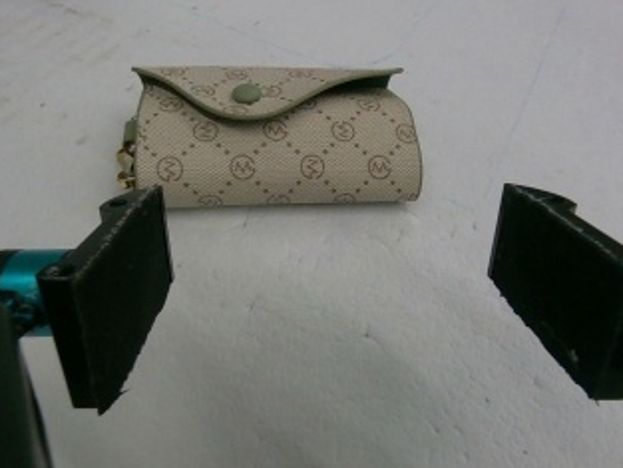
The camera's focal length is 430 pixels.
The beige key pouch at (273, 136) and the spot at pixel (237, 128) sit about 0.5 inches from each other.
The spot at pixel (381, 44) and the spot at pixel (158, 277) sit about 7.6 inches from each other.
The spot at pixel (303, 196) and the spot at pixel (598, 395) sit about 4.0 inches from each other.
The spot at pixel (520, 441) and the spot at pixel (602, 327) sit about 2.5 inches from each other.
